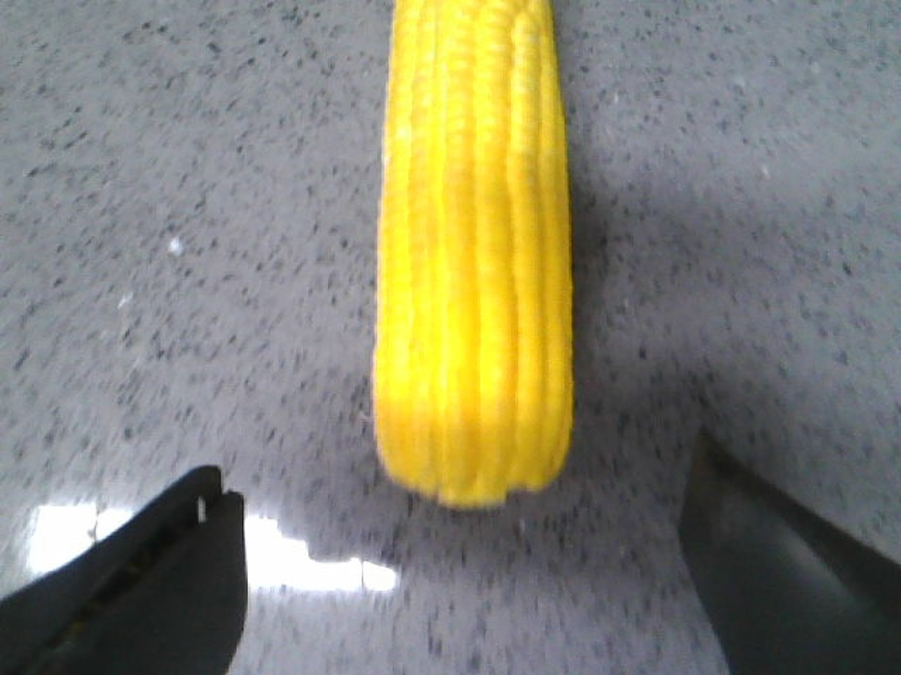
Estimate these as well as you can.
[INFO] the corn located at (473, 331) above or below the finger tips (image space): Above.
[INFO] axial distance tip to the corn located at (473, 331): 5.1cm.
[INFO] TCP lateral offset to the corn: 0.3cm to the right.
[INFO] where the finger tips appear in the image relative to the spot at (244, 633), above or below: Above.
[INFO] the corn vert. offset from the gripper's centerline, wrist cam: 1.3cm up.
